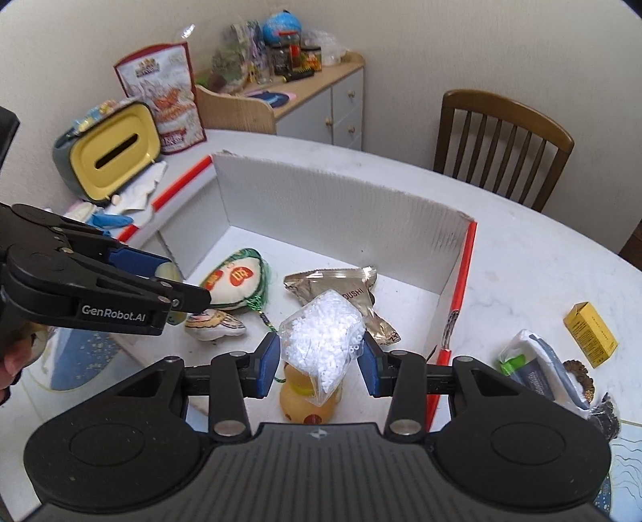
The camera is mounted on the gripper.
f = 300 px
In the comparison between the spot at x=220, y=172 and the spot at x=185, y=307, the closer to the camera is the spot at x=185, y=307.
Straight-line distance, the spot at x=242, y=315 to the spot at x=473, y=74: 100 cm.
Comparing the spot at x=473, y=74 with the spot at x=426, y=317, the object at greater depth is the spot at x=473, y=74.
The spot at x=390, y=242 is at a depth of 28 cm.
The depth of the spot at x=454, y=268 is 26 cm.
